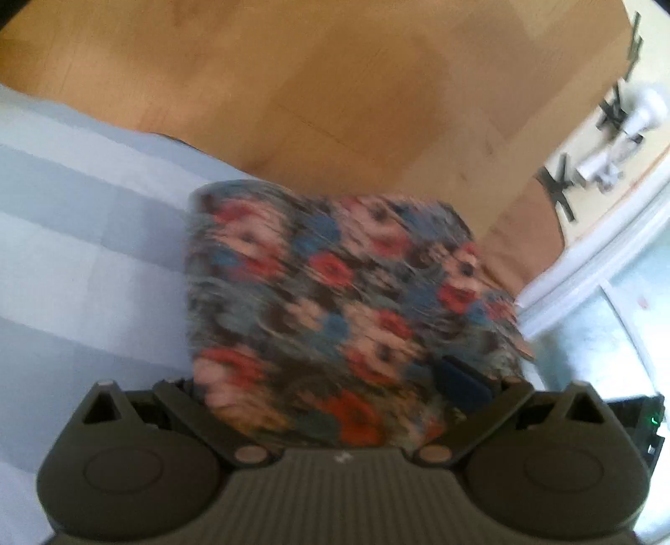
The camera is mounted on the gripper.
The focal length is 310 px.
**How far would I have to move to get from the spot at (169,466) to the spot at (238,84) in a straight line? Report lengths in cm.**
31.2

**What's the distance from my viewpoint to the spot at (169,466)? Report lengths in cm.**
5.1

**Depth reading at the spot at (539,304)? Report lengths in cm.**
66.8

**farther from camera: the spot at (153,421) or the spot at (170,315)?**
spot at (170,315)

